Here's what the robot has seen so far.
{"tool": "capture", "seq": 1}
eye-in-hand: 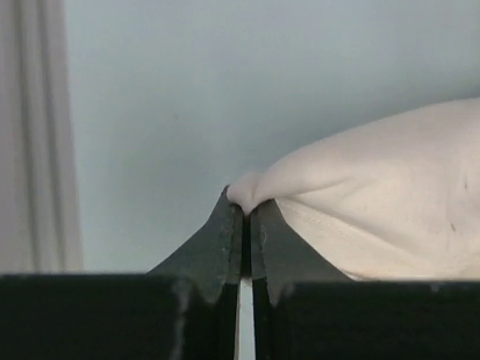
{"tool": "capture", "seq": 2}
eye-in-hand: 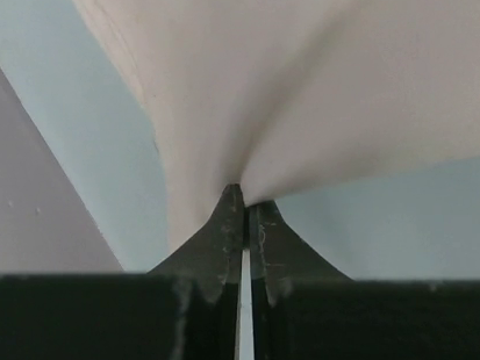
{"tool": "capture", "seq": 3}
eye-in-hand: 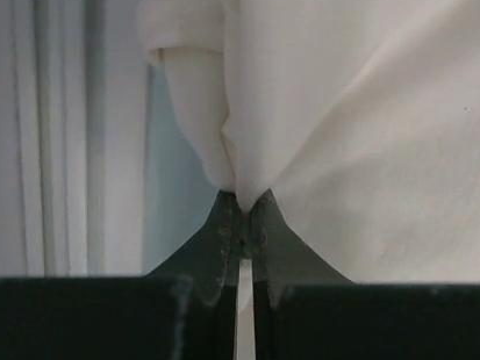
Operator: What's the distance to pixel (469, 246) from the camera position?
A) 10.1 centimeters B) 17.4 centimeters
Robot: B
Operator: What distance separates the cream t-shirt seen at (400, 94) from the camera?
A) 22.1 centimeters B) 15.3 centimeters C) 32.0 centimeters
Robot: B
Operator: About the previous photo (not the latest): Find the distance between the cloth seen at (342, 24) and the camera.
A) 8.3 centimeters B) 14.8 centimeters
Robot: B
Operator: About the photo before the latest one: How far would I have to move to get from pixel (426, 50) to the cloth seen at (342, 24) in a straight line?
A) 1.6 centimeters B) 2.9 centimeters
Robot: B
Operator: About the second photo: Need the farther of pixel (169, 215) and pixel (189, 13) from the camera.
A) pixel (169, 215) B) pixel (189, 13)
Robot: A
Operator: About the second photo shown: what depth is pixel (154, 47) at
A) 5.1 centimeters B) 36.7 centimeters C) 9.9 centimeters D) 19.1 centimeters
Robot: D
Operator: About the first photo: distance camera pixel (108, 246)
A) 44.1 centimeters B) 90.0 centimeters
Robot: A
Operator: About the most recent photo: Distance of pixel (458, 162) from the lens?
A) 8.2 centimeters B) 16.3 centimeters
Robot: B
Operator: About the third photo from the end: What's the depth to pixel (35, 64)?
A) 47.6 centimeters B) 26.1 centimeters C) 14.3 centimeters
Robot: A
